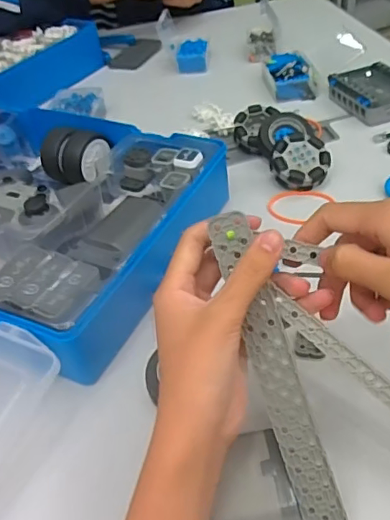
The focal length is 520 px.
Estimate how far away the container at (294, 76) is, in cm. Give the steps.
Edge pixels: (263, 76), (317, 76)
True size ~ 7.6 cm
Size in the image = 317 - 263 = 54 px
Depth = focal length * true size / size in the image = 520 * 7.6 / 54 = 73.2 cm
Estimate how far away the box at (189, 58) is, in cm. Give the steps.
Edge pixels: (191, 39), (191, 73)
True size ~ 5.4 cm
Size in the image = 73 - 39 = 34 px
Depth = focal length * true size / size in the image = 520 * 5.4 / 34 = 82.6 cm
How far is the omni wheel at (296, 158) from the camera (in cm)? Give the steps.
Edge pixels: (269, 161), (331, 161)
True size ~ 6.8 cm
Size in the image = 331 - 269 = 62 px
Depth = focal length * true size / size in the image = 520 * 6.8 / 62 = 57.0 cm
